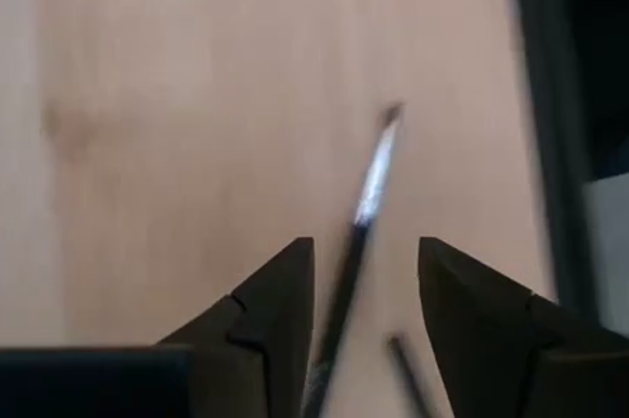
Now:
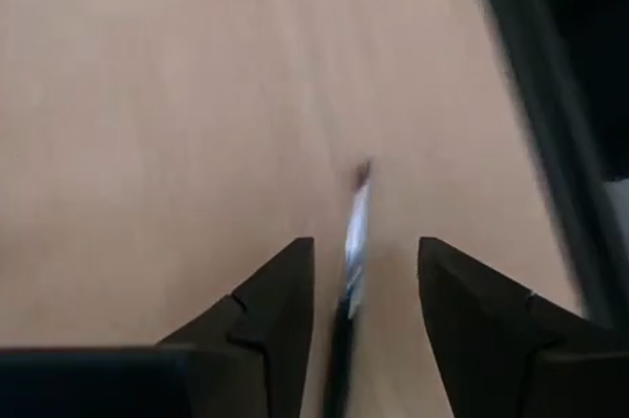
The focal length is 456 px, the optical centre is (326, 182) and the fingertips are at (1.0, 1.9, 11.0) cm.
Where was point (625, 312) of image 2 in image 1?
[590, 297]
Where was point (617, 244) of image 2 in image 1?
[585, 235]
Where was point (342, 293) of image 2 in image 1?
[360, 210]
